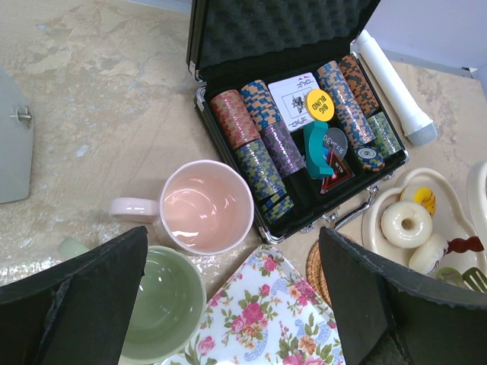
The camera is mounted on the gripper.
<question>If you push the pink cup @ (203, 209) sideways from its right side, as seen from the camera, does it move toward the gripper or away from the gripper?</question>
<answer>away from the gripper</answer>
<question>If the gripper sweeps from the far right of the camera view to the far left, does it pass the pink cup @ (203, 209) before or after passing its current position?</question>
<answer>after</answer>
